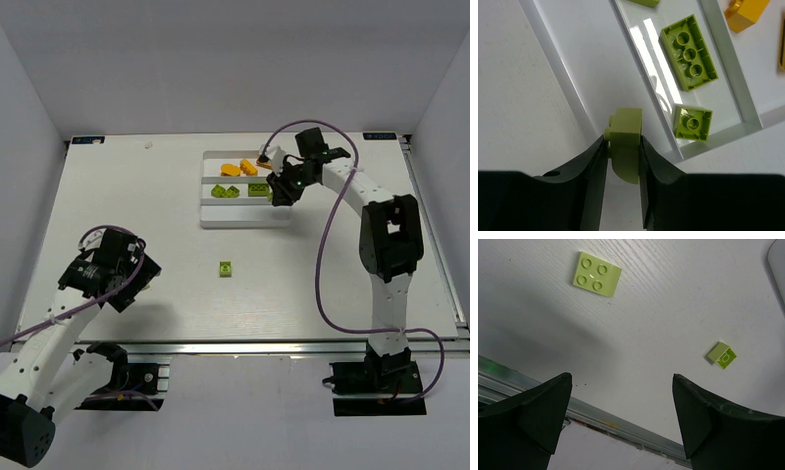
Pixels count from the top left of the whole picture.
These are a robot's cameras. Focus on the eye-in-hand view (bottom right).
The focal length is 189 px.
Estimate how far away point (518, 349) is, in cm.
21.3
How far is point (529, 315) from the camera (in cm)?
20.1
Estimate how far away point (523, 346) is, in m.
0.214
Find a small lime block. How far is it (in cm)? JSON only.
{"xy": [722, 356], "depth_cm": 29.8}
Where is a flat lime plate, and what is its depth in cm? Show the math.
Position in the image: (597, 273)
Endpoints: (576, 268), (617, 282)
Span in pixels = √((617 − 576)² + (282 − 268)²) = 43 px
True span ≈ 4.6 cm
Distance = focal length × true span ÷ span in pixels = 189 × 4.6 ÷ 43 = 20.2 cm
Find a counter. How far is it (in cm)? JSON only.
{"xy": [670, 311], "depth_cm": 25.2}
